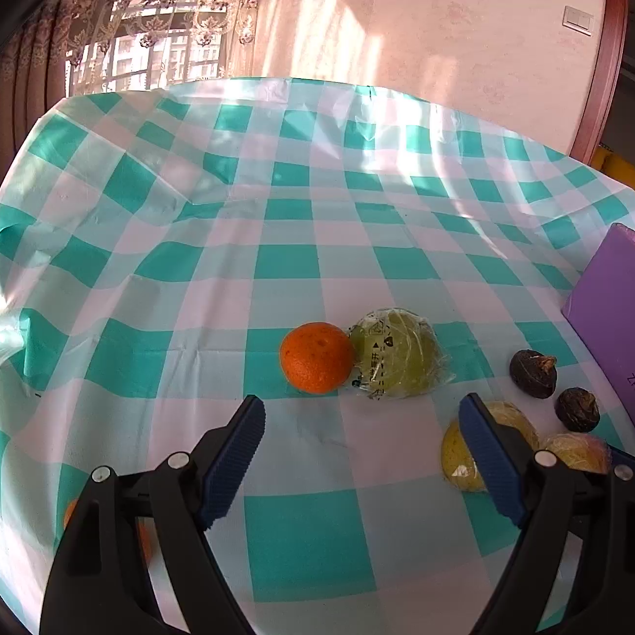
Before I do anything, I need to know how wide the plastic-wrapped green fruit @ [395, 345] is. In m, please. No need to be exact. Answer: 0.05
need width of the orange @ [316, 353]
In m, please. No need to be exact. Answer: 0.04
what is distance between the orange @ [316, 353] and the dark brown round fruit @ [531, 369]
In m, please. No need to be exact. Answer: 0.15
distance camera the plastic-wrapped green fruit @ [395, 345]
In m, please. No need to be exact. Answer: 0.17
